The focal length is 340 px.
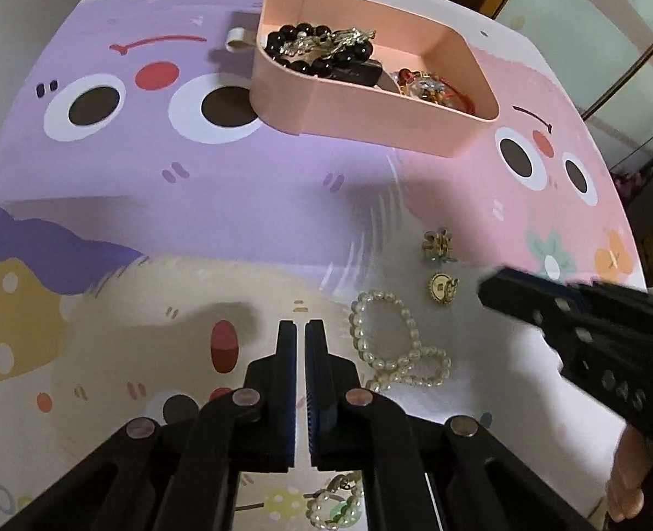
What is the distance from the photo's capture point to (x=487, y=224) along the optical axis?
0.732 ft

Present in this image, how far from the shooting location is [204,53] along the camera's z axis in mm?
209

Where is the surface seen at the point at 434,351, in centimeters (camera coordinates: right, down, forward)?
(6.2, 4.9, 18.1)

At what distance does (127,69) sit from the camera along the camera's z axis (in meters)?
0.188

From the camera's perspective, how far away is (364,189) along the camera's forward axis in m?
0.203

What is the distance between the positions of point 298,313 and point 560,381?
209mm

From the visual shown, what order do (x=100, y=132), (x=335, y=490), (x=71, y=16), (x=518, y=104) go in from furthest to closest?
(x=518, y=104) → (x=71, y=16) → (x=100, y=132) → (x=335, y=490)

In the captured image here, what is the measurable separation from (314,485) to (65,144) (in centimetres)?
24.8

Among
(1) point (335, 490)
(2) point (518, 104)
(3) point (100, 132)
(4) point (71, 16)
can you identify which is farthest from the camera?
(2) point (518, 104)

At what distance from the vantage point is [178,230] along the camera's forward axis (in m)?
0.164

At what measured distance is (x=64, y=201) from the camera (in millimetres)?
150

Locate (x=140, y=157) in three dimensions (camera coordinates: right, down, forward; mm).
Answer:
(-109, -64, 171)

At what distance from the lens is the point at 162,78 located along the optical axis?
193mm

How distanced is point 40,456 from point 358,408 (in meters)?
0.169

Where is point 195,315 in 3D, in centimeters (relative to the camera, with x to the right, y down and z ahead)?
(-6.3, 2.5, 15.4)

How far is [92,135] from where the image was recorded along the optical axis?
166 millimetres

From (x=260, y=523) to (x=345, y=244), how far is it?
15.7cm

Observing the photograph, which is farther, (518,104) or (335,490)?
(518,104)

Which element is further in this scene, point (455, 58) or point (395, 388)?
point (455, 58)

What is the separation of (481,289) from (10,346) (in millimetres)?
253

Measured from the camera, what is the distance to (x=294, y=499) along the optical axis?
0.138m

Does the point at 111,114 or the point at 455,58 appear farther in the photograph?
the point at 455,58

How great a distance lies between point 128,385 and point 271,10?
0.288 meters
